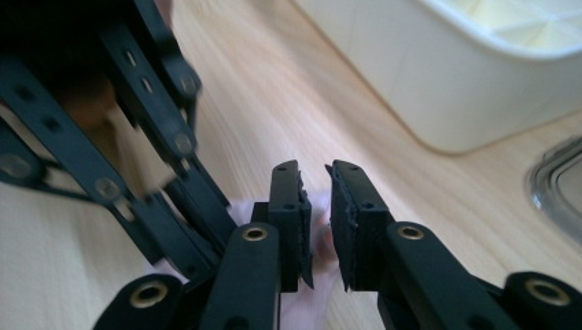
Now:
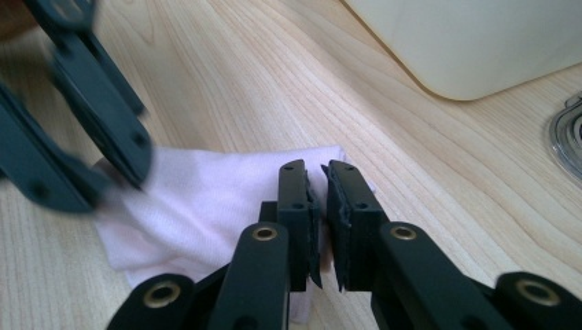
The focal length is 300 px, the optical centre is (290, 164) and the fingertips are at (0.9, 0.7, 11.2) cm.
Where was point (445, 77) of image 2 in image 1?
[438, 131]
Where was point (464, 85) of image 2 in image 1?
[454, 138]
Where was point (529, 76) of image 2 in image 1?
[513, 131]
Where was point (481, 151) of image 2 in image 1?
[470, 200]
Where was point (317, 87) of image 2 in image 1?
[324, 138]
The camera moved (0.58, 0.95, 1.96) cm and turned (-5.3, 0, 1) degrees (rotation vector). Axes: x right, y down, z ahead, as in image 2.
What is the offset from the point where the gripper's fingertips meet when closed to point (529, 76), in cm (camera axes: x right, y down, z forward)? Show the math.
Same point in image 1: (513, 131)
Lens distortion: small
Without the rotation = (513, 131) rotated by (5.3, 0, -1) degrees = (516, 99)
Shift in y = 99 - 76 = 23 px
Pixels from centre = 99 - 164 = -65 px
Depth = (focal length * move down - pixels from centre * move ahead) / shift = (300 * 0.95 - (-65) * 1.96) / 23 = (285 - (-127.4)) / 23 = 412.4 / 23 = 17.9 cm
Right of the camera = (x - centre x) * depth / focal length = (529 - 290) * 17.9 / 300 = 14.3 cm
Down from the camera = (y - centre y) * depth / focal length = (76 - 164) * 17.9 / 300 = -5.3 cm
Offset = (right, down, depth) - fingertips = (14.3, -5.3, 17.9) - (0.9, 0.7, 11.2) = (13.4, -6.0, 6.7) cm
Between the fingers? no
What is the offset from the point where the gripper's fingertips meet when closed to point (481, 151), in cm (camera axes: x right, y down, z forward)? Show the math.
Same point in image 1: (470, 200)
Lens distortion: small
Without the rotation = (470, 200) rotated by (5.3, 0, -1) degrees = (469, 169)
Shift in y = 169 - 151 = 18 px
Pixels from centre = 169 - 164 = 5 px
Depth = (focal length * move down - pixels from centre * move ahead) / shift = (300 * 0.95 - 5 * 1.96) / 18 = (285 - 9.8) / 18 = 275.2 / 18 = 15.3 cm
Right of the camera = (x - centre x) * depth / focal length = (481 - 290) * 15.3 / 300 = 9.7 cm
Down from the camera = (y - centre y) * depth / focal length = (151 - 164) * 15.3 / 300 = -0.7 cm
Offset = (right, down, depth) - fingertips = (9.7, -0.7, 15.3) - (0.9, 0.7, 11.2) = (8.8, -1.4, 4.1) cm
Between the fingers? no
